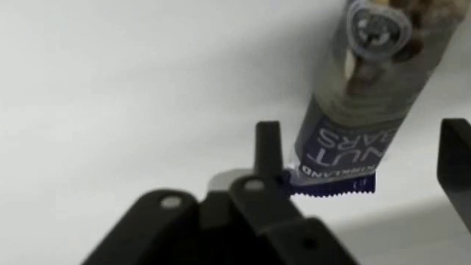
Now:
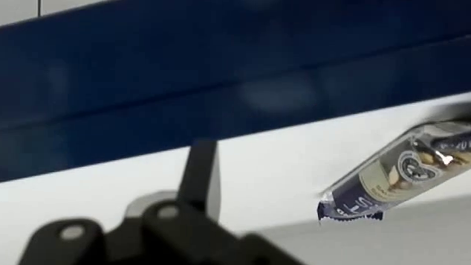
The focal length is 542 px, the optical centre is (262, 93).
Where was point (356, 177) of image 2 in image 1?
[313, 98]
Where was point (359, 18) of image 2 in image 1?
out of view
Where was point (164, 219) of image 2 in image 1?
on the gripper
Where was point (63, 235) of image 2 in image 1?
on the gripper
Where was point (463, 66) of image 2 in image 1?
out of view
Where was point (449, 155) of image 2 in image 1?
out of view
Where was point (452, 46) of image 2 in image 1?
out of view
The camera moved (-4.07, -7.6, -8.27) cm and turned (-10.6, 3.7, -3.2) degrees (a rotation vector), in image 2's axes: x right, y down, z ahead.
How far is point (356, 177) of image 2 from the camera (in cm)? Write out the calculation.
Match in image 1: (313, 98)
Lens distortion: small
With the camera's turn undone = (313, 98) rotated by (10.6, -3.7, 3.2) degrees = (281, -1)
Disparity in y = -1 − 177 = -178 px
Pixels from centre = -1 − 93 = -94 px
Depth = (focal length × move down − pixels from centre × move ahead) / disparity = (542 × (-7.6) − (-94) × (-8.27)) / (-178) = (-4119.2 − 777.38) / (-178) = -4896.58 / (-178) = 27.5 cm
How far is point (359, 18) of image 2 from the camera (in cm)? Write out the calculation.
Match in image 1: out of view, so can't triangulate
Depth ≈ 21.0 cm
